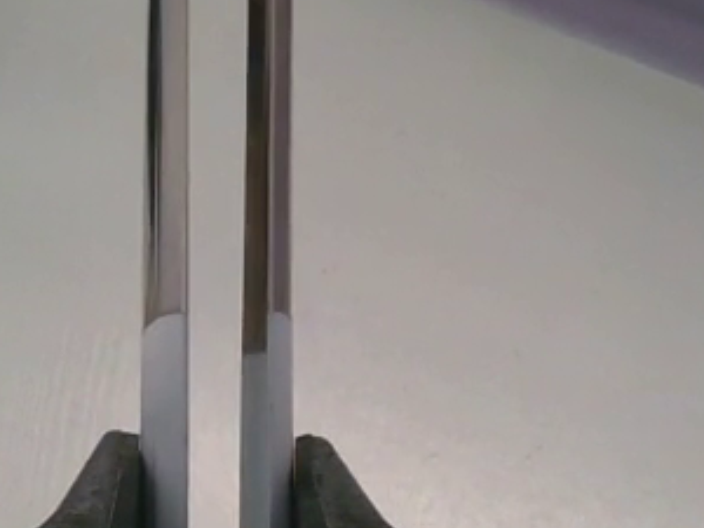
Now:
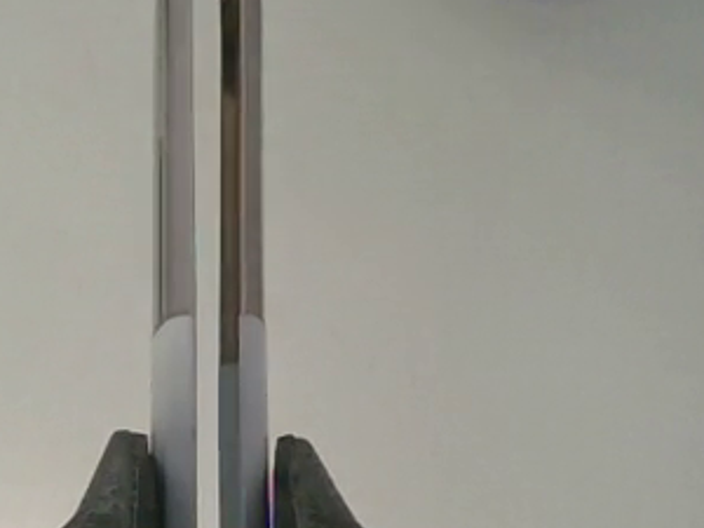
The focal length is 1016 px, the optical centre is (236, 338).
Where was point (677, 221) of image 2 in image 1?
out of view
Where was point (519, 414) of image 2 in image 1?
out of view
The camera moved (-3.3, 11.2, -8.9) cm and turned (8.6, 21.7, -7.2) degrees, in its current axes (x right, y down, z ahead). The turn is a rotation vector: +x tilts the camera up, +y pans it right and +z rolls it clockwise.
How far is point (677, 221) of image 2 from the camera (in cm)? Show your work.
Match in image 1: out of view, so can't triangulate
Depth ≈ 30.9 cm
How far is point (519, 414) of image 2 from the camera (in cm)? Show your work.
Match in image 1: out of view, so can't triangulate
Depth ≈ 31.9 cm
